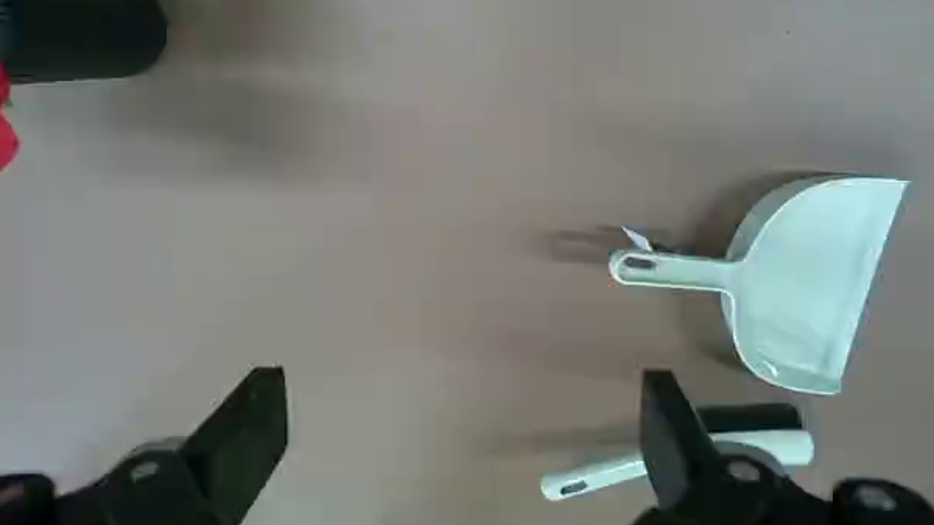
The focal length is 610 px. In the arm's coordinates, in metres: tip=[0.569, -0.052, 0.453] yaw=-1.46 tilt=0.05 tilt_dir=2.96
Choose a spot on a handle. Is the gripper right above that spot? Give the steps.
Handle: at (632, 267)
Where the gripper would land: (505, 152)
Offset right in the picture ≈ 0.118 m
Offset up in the picture ≈ -0.099 m
Picture right, in the arm's axes = (cos(yaw), sin(yaw)) = (cos(-1.46), sin(-1.46)) = (0.111, -0.994)
Picture up, in the arm's axes = (-sin(yaw), cos(yaw)) = (0.994, 0.111)
Move = offset right × picture right + offset up × picture up = 0.118 × (0.111, -0.994) + (-0.099) × (0.994, 0.111) = (-0.085, -0.128) m
Goal = tip + move = (0.569, -0.052) + (-0.085, -0.128) = (0.484, -0.180) m
Distance to move = √((-0.085)² + (-0.128)²) = 0.154 m
Lined up (within 0.02 m)? 0.154 ≥ 0.02, so no
